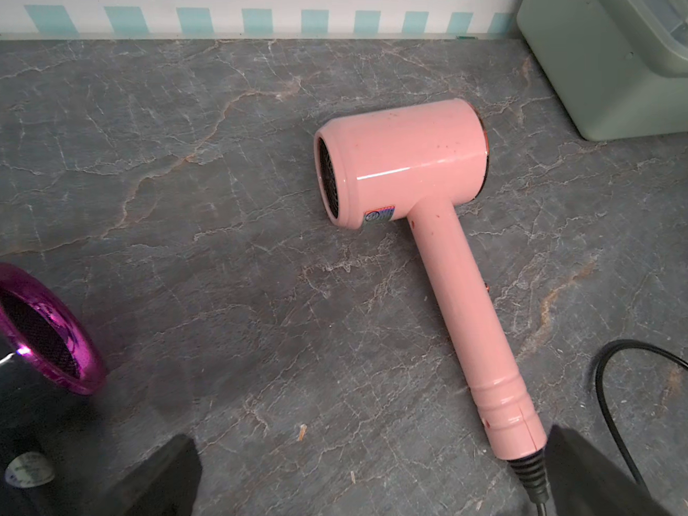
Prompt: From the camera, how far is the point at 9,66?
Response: Approximately 298mm.

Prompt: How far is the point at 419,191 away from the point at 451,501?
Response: Approximately 187mm.

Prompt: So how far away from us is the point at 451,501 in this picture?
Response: Approximately 212mm.

